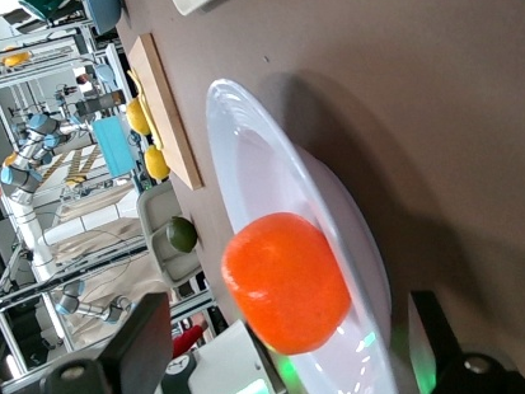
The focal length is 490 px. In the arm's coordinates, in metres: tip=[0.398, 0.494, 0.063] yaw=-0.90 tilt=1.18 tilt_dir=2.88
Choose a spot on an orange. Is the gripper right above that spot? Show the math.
Orange: at (284, 277)
Where the gripper would land: (348, 277)
Gap right in the picture ≈ -0.029 m
Gap up in the picture ≈ -0.030 m
Picture right, in the arm's axes = (cos(yaw), sin(yaw)) = (cos(-0.90), sin(-0.90)) = (0.622, -0.783)
Picture up, in the arm's axes = (-sin(yaw), cos(yaw)) = (0.783, 0.622)
Move = gap right × picture right + gap up × picture up = -0.029 × (0.622, -0.783) + (-0.030) × (0.783, 0.622) = (-0.042, 0.004) m
Goal = tip + move = (0.398, 0.494) + (-0.042, 0.004) = (0.356, 0.498) m
Length of the move = √((-0.042)² + 0.004²) = 0.042 m
Lined up (within 0.02 m)? 0.042 ≥ 0.02, so no
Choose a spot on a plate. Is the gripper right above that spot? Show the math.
Plate: at (266, 176)
Where the gripper would land: (348, 277)
Gap right in the picture ≈ -0.129 m
Gap up in the picture ≈ -0.075 m, ignoring height (the point only appears above the landing spot because of the viewpoint)
Picture right, in the arm's axes = (cos(yaw), sin(yaw)) = (cos(-0.90), sin(-0.90)) = (0.622, -0.783)
Picture up, in the arm's axes = (-sin(yaw), cos(yaw)) = (0.783, 0.622)
Move = gap right × picture right + gap up × picture up = -0.129 × (0.622, -0.783) + (-0.075) × (0.783, 0.622) = (-0.139, 0.054) m
Goal = tip + move = (0.398, 0.494) + (-0.139, 0.054) = (0.259, 0.548) m
Length of the move = √((-0.139)² + 0.054²) = 0.149 m
Lined up (within 0.02 m)? 0.149 ≥ 0.02, so no
